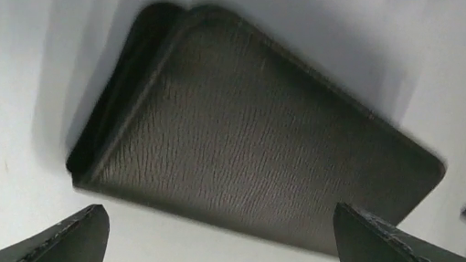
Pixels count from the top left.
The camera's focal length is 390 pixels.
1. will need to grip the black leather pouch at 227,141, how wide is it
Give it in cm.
9.8 centimeters
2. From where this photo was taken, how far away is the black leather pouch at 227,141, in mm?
189 millimeters
